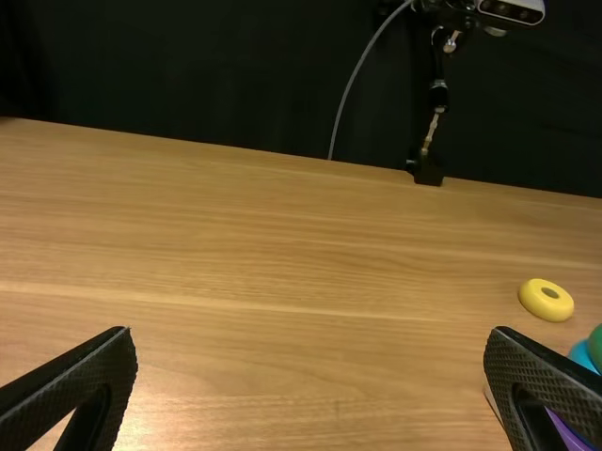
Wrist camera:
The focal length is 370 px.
Q1. Along the viewing direction, how far away is the spot at pixel 251,191?
A1. Close to 482 millimeters.

Q2. Along the viewing direction, how far away is the spot at pixel 404,209?
A2. Looks like 512 millimeters.

Q3. How far does the spot at pixel 251,191 sit from the spot at pixel 559,303?
A3. Looks like 362 millimeters.

Q4. Let me know whether the spot at pixel 571,92 is farther from the camera than 340 millimeters. Yes or no?
A4. yes

Q5. Tell me if the spot at pixel 382,241 is farther away than the spot at pixel 403,106. Yes or no?
A5. no

Q6. how far the spot at pixel 571,92 from the spot at pixel 404,209
A6. About 451 millimeters, straight-line.

Q7. I want to know how far the spot at pixel 505,311 is from the camera.
A7. That's 362 millimeters.

